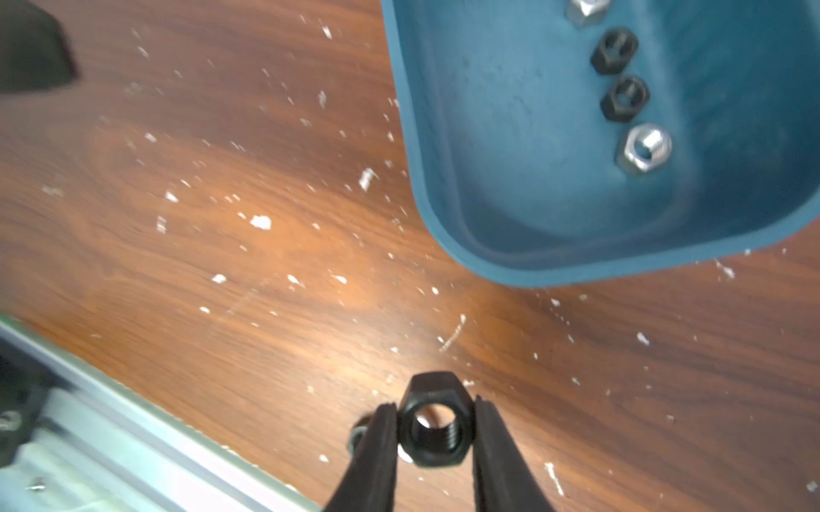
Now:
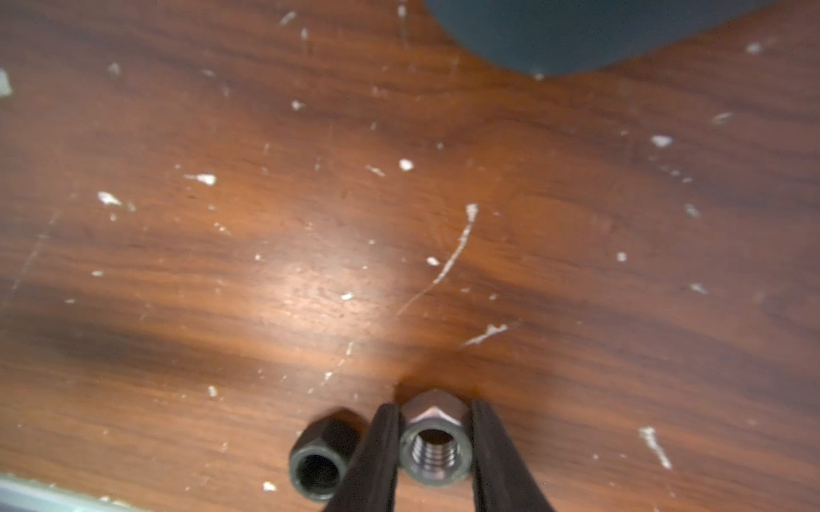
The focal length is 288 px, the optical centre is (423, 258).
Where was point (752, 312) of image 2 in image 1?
[604, 400]
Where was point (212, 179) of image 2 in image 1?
[344, 280]
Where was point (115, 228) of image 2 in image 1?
[290, 293]
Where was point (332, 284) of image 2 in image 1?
[387, 341]
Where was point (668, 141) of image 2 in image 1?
[558, 302]
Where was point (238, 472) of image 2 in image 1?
[309, 445]
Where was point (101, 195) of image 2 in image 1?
[289, 276]
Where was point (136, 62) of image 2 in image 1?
[326, 225]
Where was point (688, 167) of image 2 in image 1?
[567, 317]
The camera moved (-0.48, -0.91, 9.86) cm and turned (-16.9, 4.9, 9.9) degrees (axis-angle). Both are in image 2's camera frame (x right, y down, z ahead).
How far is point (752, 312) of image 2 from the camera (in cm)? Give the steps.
Same point in image 1: (604, 400)
Lens distortion: small, but non-square pixels can throw off triangulation
Depth by eye ≈ 8.8 cm
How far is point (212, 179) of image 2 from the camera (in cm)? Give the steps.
Same point in image 1: (344, 280)
Lens distortion: small
Without the rotation = (344, 280) rotated by (16.9, -4.9, -9.9) degrees = (313, 210)
Shift in x = 313 - 212 = 101 px
Pixels from centre = 313 - 423 = -110 px
Depth = (focal length × move right - pixels from centre × move ahead) / shift = (288 × (-0.48) - (-110) × 9.86) / 101 = (-138.24 - (-1084.6)) / 101 = 946.36 / 101 = 9.4 cm
